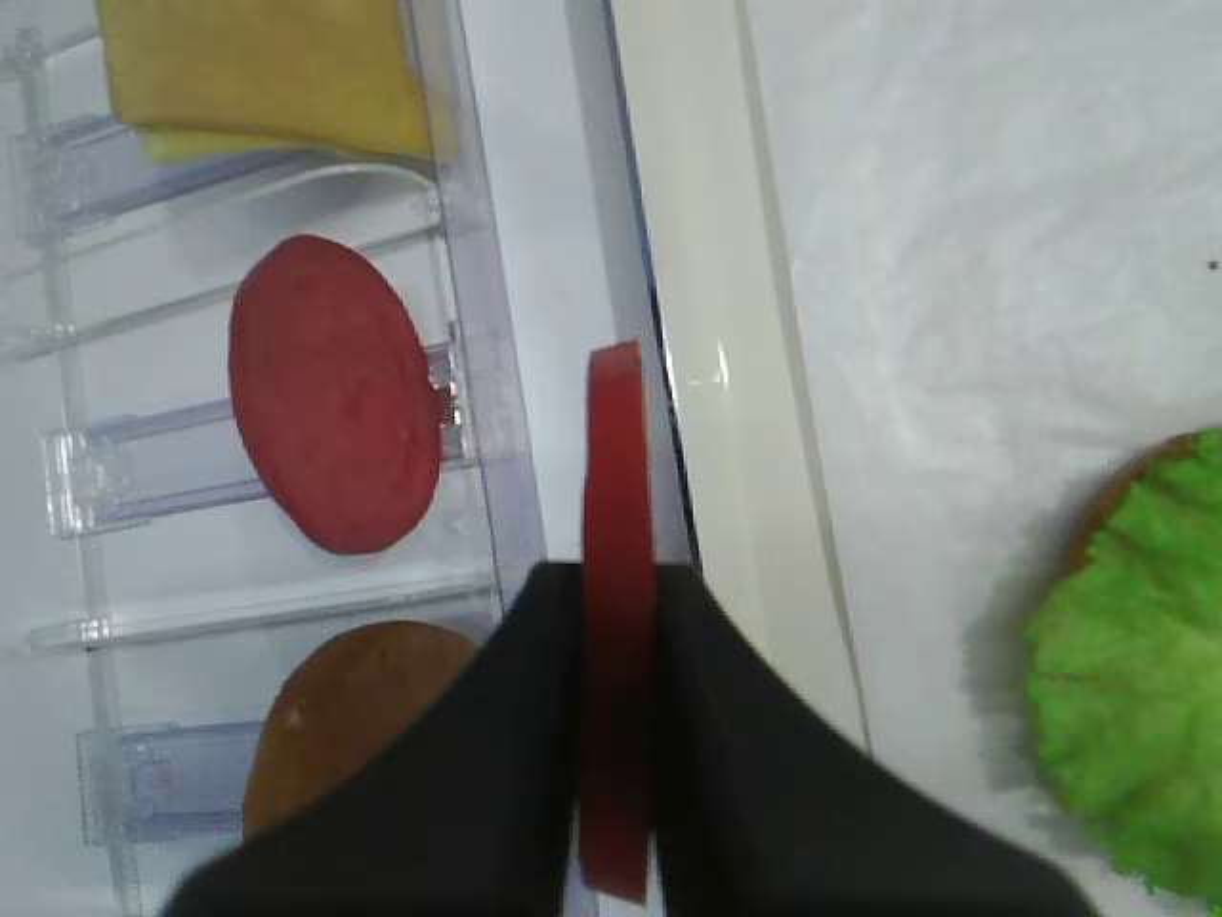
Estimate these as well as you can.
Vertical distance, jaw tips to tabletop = 13.8 centimeters.
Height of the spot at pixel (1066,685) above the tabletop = 1.9 centimeters.
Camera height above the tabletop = 25.3 centimeters.
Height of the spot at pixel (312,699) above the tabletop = 8.3 centimeters.
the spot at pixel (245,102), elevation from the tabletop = 6.4 centimeters.
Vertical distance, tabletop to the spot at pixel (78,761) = 0.0 centimeters.
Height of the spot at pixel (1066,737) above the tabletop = 1.9 centimeters.
